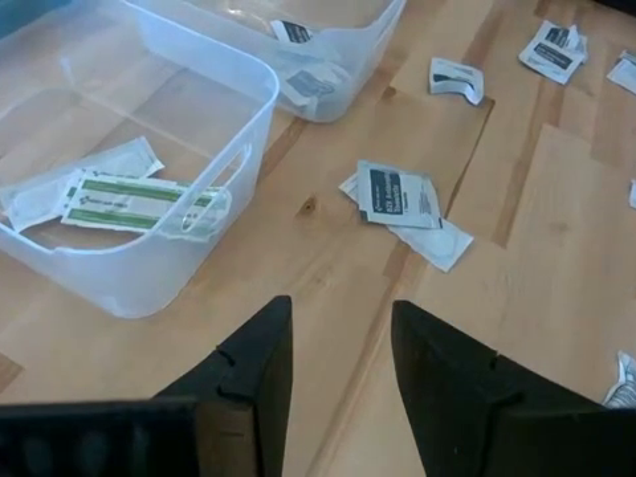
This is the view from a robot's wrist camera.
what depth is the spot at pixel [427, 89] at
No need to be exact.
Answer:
0.37 m
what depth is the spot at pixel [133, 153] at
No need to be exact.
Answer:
0.27 m
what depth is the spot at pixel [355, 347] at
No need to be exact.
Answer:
0.23 m
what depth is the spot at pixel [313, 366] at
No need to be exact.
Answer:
0.22 m
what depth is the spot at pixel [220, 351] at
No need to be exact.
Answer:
0.08 m
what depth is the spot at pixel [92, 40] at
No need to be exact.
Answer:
0.34 m
